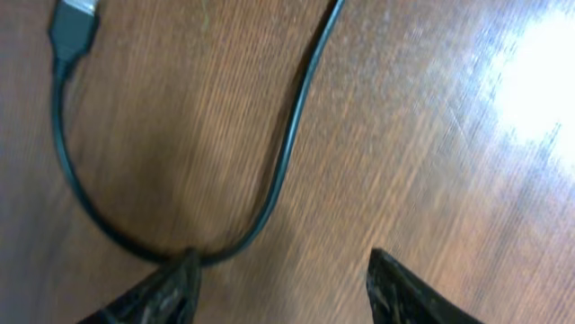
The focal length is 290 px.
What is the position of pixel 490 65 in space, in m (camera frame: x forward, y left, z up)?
(0.129, -0.091, 0.043)

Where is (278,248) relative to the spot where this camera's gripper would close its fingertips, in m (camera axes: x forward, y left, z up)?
(0.067, 0.004, -0.014)

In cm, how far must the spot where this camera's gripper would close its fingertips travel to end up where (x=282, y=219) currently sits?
6.5

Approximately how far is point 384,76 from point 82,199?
0.20 metres

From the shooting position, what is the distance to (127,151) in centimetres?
17.8

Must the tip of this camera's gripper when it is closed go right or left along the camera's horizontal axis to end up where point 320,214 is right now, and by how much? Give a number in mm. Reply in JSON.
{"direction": "right", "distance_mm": 19}

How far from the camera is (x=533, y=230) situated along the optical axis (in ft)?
0.43

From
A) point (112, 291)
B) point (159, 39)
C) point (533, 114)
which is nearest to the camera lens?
point (533, 114)

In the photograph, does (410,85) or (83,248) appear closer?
(410,85)

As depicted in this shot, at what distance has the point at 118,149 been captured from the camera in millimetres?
180

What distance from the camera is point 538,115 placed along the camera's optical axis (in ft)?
0.42

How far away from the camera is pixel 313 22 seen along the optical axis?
0.14 meters

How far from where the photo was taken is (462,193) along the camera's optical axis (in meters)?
0.14

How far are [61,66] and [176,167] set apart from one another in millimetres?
93

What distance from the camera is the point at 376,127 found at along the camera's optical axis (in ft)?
0.47

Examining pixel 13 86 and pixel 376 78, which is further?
pixel 13 86

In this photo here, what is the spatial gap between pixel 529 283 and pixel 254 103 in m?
0.16

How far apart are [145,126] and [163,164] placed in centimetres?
2.5

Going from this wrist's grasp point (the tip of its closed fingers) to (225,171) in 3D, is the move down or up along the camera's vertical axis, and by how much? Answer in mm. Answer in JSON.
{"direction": "up", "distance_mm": 29}

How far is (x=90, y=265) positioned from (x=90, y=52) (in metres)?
0.14

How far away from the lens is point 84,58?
0.584 ft

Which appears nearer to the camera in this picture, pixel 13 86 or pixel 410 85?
pixel 410 85

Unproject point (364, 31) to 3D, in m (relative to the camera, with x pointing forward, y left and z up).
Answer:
(0.140, -0.038, 0.062)

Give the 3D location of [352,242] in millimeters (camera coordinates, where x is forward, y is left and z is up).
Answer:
(152, -35, -43)

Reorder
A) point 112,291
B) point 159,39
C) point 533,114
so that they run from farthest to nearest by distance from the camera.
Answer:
point 112,291 → point 159,39 → point 533,114

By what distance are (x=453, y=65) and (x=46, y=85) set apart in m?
0.24

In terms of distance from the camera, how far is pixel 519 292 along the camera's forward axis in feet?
0.45
